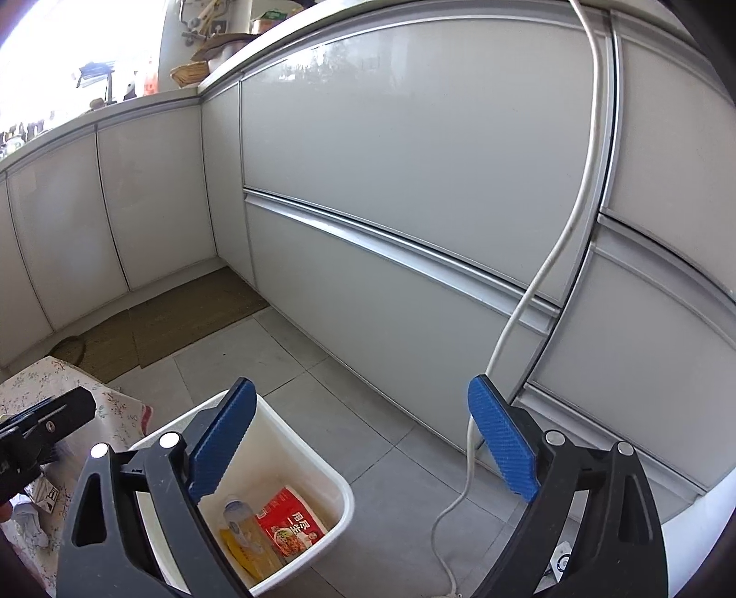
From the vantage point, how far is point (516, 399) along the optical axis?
0.319 m

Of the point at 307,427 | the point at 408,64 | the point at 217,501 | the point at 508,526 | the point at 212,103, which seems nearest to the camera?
the point at 408,64

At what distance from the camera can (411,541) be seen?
366mm

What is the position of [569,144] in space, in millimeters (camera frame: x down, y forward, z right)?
(-144, 173, 185)

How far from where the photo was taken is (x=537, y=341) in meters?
0.274

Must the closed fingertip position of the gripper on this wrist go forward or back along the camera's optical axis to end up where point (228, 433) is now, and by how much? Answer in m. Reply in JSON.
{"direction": "back", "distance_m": 0.050}

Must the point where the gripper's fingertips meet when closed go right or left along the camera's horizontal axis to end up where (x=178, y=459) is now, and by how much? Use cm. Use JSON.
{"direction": "left", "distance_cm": 5.4}

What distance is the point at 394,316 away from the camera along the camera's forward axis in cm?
43.4

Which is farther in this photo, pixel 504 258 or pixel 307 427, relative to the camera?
pixel 307 427

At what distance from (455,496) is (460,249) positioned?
457 millimetres

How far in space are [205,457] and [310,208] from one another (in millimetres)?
471

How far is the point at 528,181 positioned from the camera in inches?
8.66

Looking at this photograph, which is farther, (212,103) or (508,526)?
(212,103)

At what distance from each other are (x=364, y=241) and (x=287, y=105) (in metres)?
0.305

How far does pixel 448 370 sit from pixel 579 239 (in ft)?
0.845

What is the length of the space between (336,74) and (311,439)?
2.189 feet

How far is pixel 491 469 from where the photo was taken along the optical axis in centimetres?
40.7

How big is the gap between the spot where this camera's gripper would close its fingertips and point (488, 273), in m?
0.228

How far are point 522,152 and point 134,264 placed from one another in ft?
3.769

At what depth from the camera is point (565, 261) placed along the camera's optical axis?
0.225m

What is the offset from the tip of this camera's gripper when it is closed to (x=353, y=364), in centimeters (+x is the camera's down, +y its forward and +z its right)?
(8.8, 45.6, -1.9)

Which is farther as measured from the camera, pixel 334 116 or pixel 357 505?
pixel 357 505

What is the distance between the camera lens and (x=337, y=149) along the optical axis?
37.9cm

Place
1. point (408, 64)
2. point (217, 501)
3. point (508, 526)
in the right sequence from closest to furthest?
point (408, 64) < point (217, 501) < point (508, 526)

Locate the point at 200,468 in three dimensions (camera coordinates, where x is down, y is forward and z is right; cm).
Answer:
(4.6, 6.0, -4.5)

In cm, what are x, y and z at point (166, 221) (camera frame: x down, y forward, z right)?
(-30.4, 82.3, -71.5)

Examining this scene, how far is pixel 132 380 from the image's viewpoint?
600 mm
